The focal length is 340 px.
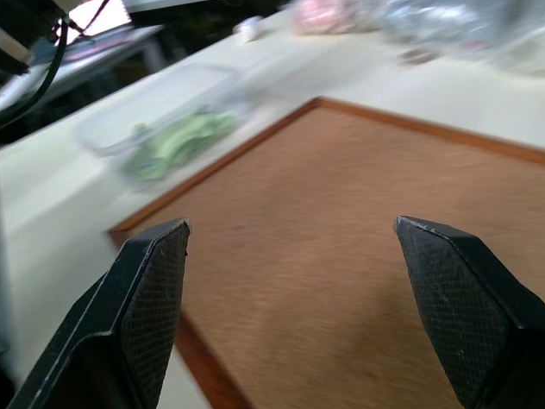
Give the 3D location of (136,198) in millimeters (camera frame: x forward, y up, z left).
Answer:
(362, 6, 146)

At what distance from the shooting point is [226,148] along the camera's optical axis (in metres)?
0.394

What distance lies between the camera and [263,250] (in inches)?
10.00

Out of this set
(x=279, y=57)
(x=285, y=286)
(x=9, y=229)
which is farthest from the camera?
(x=279, y=57)

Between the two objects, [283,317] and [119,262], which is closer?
[119,262]

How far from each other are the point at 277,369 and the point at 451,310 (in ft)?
0.435

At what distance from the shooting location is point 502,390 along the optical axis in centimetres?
6.1

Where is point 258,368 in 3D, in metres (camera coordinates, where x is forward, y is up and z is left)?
(0.187, -0.091, 0.008)

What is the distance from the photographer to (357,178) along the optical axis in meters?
0.287

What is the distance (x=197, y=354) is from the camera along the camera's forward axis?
0.205 metres

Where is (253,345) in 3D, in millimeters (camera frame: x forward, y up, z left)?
(199, -83, 11)

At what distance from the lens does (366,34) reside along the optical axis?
0.566m

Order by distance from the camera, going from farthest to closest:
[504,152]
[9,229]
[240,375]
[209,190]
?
[9,229]
[209,190]
[504,152]
[240,375]

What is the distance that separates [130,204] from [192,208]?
0.085 meters

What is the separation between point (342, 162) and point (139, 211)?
0.202 metres

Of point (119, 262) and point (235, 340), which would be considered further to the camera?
point (235, 340)

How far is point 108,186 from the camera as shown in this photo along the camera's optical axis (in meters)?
0.398

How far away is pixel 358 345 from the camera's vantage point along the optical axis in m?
0.179

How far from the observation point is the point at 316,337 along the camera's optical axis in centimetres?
19.1

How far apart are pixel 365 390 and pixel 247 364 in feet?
0.217

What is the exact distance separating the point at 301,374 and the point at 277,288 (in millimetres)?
60

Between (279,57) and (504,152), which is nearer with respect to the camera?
(504,152)

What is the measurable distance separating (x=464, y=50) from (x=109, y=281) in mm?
497
